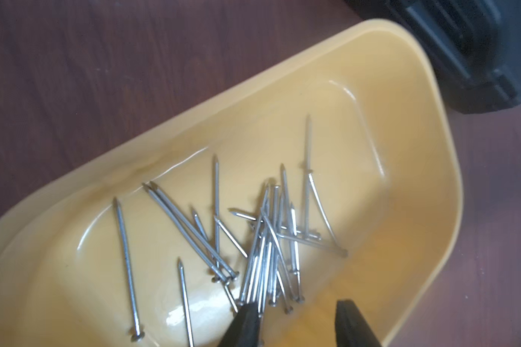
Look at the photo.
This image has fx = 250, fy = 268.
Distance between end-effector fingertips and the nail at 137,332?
approx. 10.8 centimetres
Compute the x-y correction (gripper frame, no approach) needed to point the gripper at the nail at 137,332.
left by 9.1 centimetres and down by 5.4 centimetres
